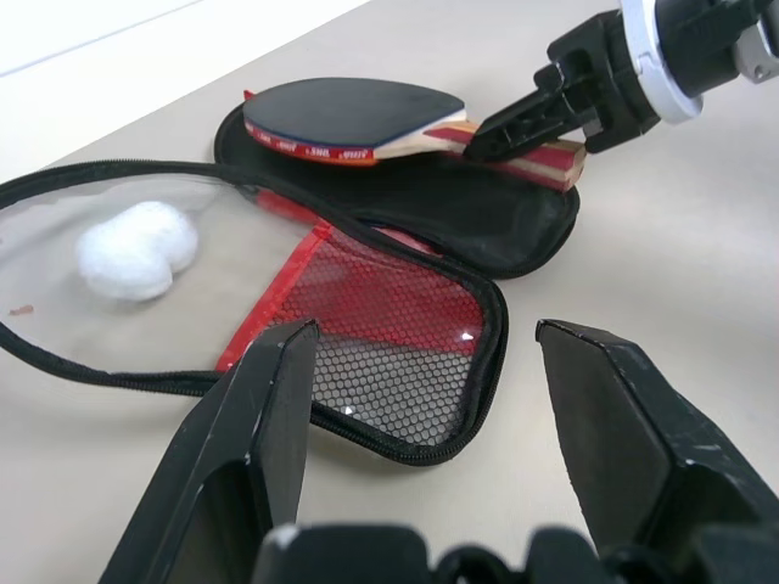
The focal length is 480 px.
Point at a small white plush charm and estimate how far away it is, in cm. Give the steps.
Position in the image: (130, 254)
Edges: (86, 281), (193, 226)
Span in the image = √((193 − 86)² + (281 − 226)²) = 120 px
True span ≈ 5.7 cm
Distance from the camera = focal length × true span ÷ span in the image = 480 × 5.7 ÷ 120 = 22.8 cm
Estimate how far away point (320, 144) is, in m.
0.276
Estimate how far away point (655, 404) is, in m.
0.066
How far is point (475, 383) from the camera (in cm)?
19.5
